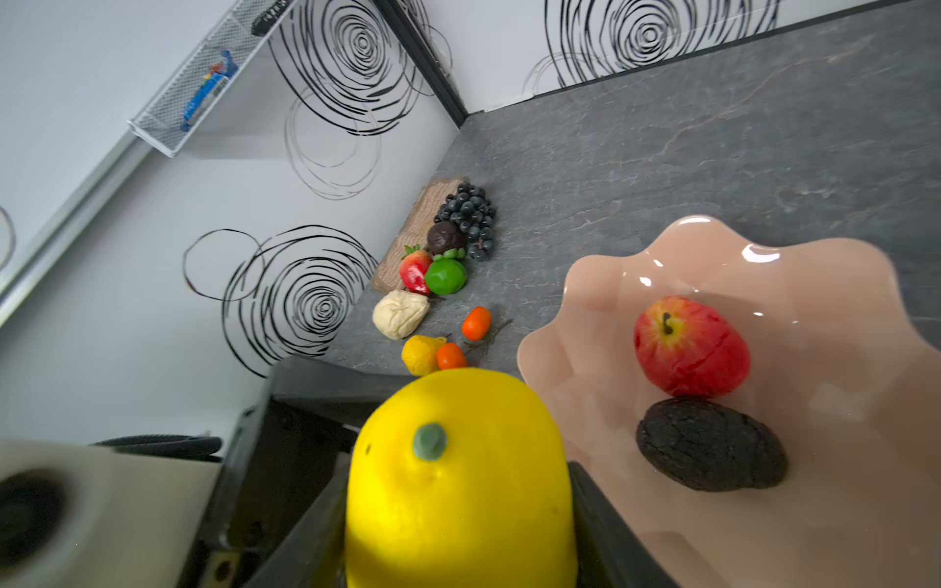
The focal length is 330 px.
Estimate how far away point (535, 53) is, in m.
0.622
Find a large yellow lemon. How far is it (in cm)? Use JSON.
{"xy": [458, 484], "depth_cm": 6.4}
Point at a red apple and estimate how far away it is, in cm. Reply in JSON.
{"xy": [690, 346], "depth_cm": 22.7}
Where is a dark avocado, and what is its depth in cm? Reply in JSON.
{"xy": [713, 445], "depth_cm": 20.4}
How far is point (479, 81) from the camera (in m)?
0.741
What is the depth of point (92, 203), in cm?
44.5
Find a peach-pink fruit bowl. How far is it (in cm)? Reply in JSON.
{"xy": [839, 356], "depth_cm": 21.0}
